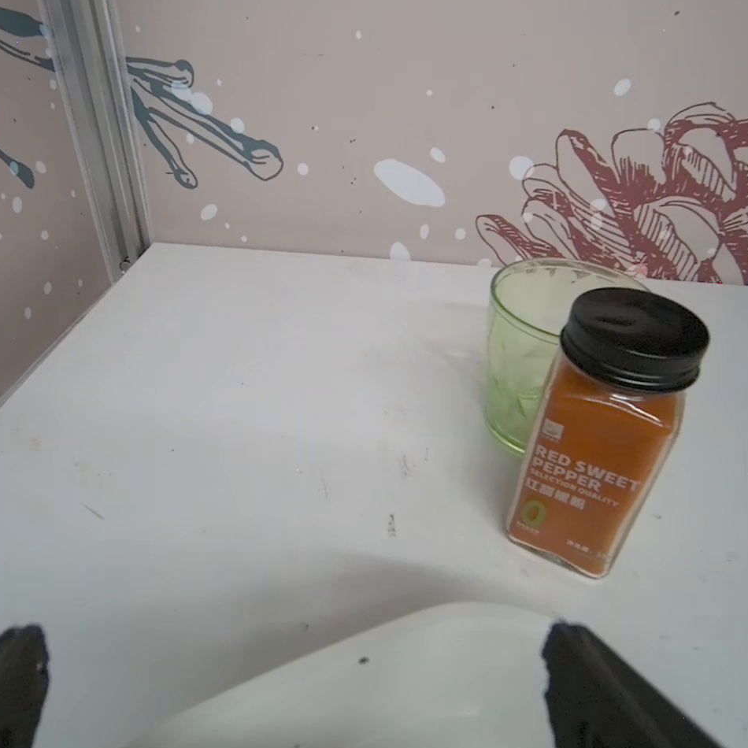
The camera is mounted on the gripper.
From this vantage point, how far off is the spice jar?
17.3cm

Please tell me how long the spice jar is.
10.7cm

